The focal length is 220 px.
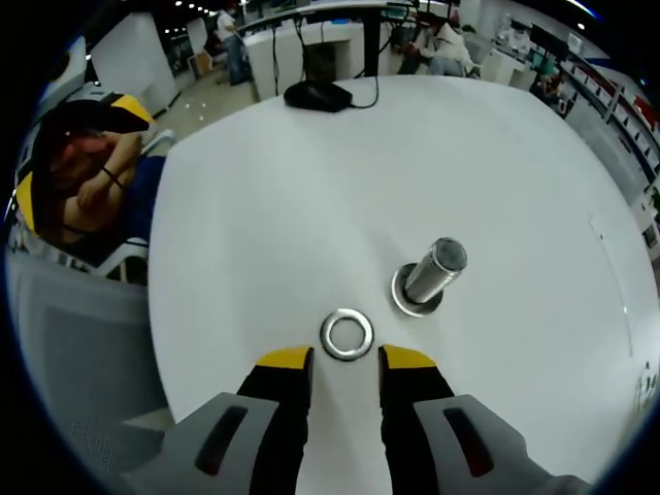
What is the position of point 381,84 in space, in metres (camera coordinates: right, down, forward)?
(0.080, -0.305, 0.310)

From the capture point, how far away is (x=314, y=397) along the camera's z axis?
0.119 metres

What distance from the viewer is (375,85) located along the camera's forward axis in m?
0.308

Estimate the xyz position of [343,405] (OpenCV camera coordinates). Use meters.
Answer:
(0.004, 0.100, 0.115)

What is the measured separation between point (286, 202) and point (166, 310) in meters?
0.154

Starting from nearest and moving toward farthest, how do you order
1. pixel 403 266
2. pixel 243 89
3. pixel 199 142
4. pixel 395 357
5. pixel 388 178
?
pixel 395 357 → pixel 403 266 → pixel 388 178 → pixel 199 142 → pixel 243 89

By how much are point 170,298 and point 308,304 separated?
134mm

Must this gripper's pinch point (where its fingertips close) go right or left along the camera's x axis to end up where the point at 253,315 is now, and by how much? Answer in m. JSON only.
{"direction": "left", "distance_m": 0.066}

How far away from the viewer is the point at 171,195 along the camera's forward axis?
217 mm

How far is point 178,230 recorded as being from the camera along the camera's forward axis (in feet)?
0.620

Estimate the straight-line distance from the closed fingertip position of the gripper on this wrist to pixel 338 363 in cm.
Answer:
1.3

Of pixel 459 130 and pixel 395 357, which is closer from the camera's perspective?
pixel 395 357

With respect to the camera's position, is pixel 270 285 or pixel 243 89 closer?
pixel 270 285

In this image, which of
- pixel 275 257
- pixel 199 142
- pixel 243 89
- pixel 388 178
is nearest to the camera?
pixel 275 257

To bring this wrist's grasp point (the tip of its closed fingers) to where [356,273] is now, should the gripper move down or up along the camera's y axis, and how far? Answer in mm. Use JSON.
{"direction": "up", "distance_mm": 45}

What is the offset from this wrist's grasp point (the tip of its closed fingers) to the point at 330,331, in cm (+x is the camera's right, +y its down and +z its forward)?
(-0.9, -0.8, 1.4)

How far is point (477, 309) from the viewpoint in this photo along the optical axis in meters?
0.136

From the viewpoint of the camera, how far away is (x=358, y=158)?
8.32 inches

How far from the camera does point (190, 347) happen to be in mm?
136

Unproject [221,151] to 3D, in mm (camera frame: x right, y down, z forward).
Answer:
(-157, -134, 243)

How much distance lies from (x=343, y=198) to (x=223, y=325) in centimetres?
14.5

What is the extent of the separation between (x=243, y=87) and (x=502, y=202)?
336.4cm

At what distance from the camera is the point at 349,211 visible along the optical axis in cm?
18.1

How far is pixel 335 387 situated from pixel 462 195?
198mm

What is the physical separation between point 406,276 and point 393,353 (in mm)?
60

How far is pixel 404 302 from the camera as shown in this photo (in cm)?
13.3

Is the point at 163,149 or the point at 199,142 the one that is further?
the point at 163,149
